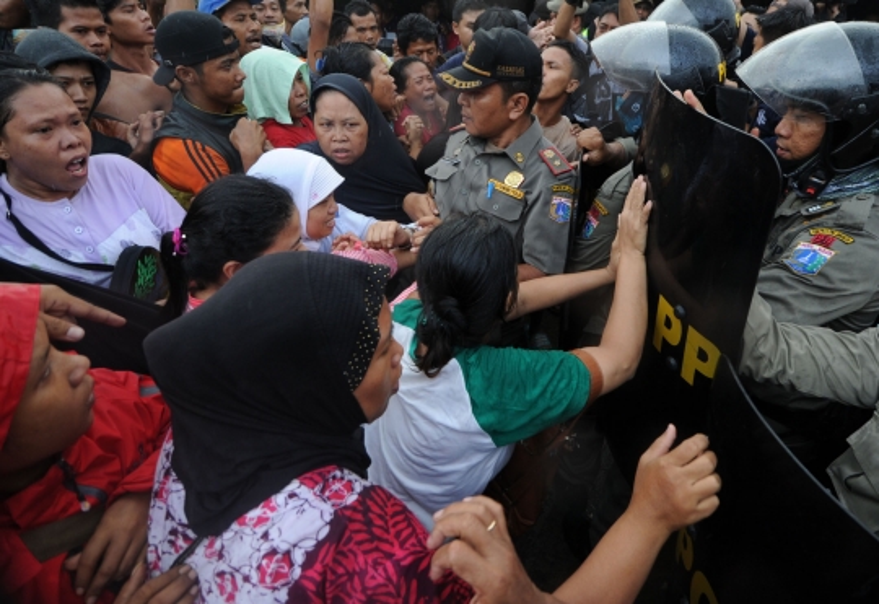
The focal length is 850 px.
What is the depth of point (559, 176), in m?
2.205
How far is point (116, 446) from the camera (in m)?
1.502
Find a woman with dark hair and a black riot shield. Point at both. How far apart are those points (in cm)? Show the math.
Woman with dark hair: pixel (484, 378), depth ≈ 163.7 cm
Black riot shield: pixel (690, 266), depth ≈ 150.8 cm
Offset in the image plane ≈ 41.9 cm
Depth offset = 163.7 - 150.8 = 12.9 cm
Straight-line distance = sqrt(offset in the image plane^2 + depth offset^2) = sqrt(41.9^2 + 12.9^2) = 43.8 cm
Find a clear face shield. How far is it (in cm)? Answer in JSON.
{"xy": [635, 54], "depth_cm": 236.2}
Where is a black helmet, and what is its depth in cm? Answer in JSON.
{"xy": [660, 57], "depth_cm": 227.8}
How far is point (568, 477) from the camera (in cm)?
241.5
